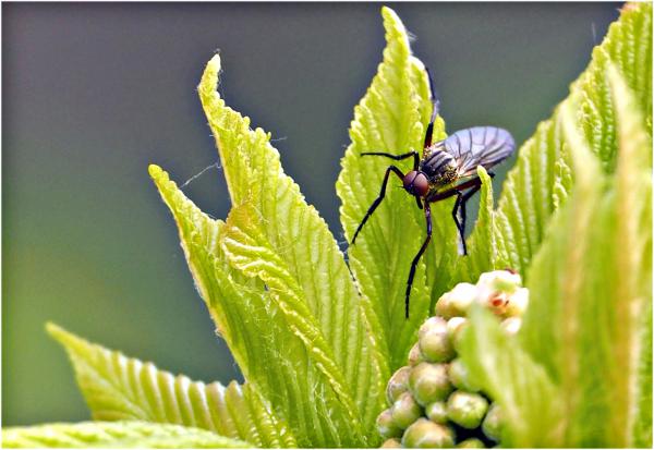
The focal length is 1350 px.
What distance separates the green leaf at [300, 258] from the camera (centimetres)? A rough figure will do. 7 cm
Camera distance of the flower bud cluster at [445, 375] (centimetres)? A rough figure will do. 7 cm
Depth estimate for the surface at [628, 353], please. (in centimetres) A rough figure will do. 6 cm
